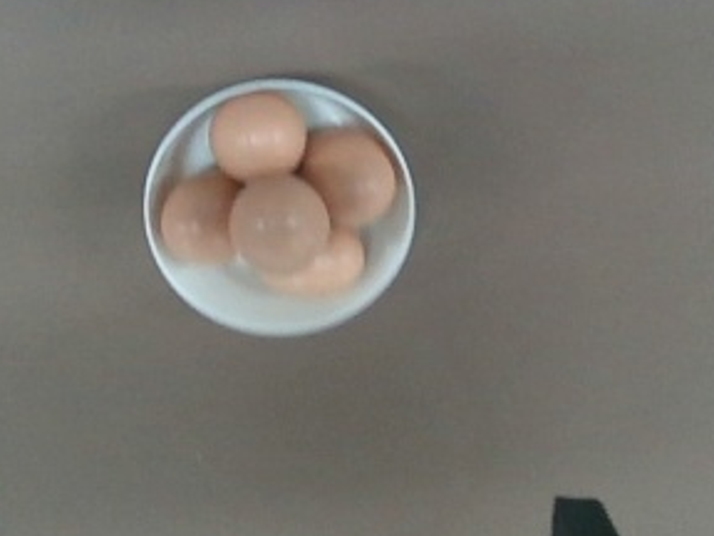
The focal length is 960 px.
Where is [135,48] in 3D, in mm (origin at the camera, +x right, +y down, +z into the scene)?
(-102, -100, 430)

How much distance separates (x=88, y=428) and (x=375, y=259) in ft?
0.619

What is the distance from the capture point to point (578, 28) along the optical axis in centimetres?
44.0

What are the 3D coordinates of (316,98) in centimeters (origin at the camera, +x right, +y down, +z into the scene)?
(-1.9, -7.7, 42.6)

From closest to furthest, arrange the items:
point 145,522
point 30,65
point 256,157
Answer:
1. point 256,157
2. point 30,65
3. point 145,522

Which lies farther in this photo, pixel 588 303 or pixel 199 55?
pixel 588 303

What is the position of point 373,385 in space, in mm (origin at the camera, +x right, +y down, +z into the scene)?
(8, 61, 514)

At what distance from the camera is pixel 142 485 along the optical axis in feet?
1.743

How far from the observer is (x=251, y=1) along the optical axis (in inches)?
16.70

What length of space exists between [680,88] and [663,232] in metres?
0.075

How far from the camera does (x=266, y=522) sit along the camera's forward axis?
0.547 meters

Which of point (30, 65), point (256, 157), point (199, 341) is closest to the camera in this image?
point (256, 157)

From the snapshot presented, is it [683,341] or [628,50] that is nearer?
[628,50]

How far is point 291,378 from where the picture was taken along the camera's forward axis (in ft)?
1.671

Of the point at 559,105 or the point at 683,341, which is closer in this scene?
the point at 559,105

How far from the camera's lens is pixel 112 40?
0.428 m

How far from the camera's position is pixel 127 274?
0.478 m

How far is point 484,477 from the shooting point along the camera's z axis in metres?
0.544

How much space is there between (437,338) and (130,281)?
159 millimetres

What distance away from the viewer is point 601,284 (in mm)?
498

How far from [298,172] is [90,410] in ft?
0.608

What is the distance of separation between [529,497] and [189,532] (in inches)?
7.47

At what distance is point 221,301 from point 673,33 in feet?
0.803
